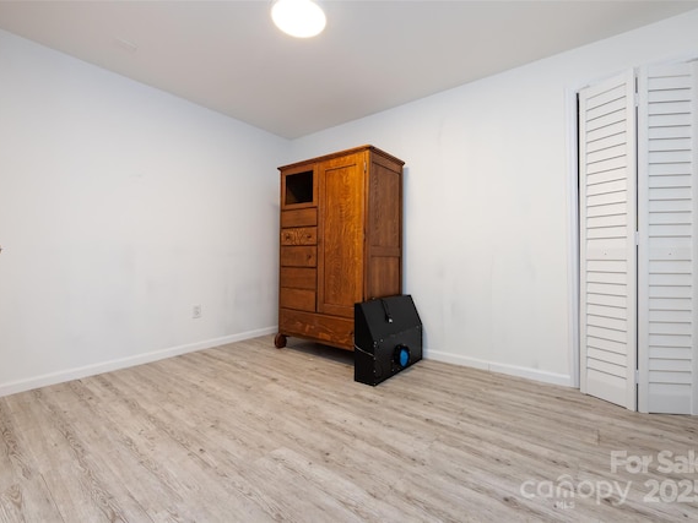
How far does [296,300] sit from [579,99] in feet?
8.74

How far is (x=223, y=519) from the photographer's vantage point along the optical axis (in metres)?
1.06

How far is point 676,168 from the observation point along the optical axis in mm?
1811

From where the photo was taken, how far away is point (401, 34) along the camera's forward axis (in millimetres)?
2056

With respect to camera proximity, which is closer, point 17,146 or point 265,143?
point 17,146

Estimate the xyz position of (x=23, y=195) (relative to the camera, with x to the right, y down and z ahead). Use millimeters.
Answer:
(-2168, -441, 2063)

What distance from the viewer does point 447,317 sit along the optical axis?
8.92ft

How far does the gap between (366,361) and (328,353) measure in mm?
831

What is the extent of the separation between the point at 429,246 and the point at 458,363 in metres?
1.02

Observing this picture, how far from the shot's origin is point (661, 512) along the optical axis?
43.8 inches

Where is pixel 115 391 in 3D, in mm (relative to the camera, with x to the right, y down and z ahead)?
(-1549, 864, 2064)

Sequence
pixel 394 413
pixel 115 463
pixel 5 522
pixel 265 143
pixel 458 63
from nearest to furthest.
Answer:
pixel 5 522 → pixel 115 463 → pixel 394 413 → pixel 458 63 → pixel 265 143

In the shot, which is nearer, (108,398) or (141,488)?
(141,488)

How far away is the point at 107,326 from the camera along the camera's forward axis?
2.43m

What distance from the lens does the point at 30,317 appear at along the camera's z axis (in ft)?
6.83

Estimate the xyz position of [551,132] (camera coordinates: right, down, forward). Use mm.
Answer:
(1445, -920, 2265)

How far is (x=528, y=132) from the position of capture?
7.75ft

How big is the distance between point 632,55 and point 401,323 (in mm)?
2352

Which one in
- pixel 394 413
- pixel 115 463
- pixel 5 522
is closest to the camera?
pixel 5 522

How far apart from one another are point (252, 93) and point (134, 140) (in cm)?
107

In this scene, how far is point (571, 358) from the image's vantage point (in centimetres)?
218

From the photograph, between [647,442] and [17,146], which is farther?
[17,146]

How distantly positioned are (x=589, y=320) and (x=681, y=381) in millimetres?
508
